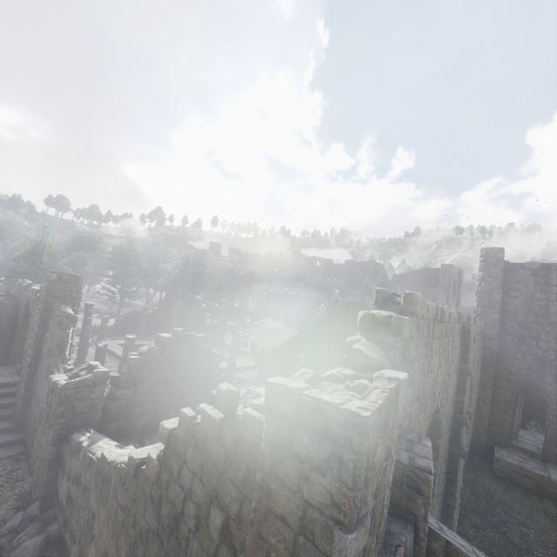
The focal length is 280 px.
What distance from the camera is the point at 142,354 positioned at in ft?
37.0

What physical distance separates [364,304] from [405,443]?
1958 cm

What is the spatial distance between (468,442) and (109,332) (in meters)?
30.7

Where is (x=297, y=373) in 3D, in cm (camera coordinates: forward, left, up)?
(394, -26, -135)

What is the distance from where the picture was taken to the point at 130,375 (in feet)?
35.6

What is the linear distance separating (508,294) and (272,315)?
1980 centimetres

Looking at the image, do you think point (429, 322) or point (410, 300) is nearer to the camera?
point (410, 300)

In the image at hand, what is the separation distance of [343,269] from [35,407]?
149 ft

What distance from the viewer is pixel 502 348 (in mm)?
17641

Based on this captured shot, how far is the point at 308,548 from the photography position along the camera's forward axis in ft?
9.61

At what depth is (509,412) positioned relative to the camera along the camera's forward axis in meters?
17.0

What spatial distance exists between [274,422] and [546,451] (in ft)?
69.7

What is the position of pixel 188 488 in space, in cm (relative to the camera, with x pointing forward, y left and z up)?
(487, 157, -367)

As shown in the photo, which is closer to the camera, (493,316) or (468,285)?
(493,316)

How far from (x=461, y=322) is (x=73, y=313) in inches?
646

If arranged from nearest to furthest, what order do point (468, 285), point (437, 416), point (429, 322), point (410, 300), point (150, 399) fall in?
point (410, 300) < point (429, 322) < point (437, 416) < point (150, 399) < point (468, 285)

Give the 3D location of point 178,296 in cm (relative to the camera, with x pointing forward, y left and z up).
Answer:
(3366, 1204, -216)

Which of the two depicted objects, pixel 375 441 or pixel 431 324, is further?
pixel 431 324

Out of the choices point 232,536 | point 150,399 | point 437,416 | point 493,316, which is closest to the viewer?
point 232,536

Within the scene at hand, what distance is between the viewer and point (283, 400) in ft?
11.0

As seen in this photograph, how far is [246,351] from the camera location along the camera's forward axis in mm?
30047

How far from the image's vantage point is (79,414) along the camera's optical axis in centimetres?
932

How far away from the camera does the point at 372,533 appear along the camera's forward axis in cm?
319
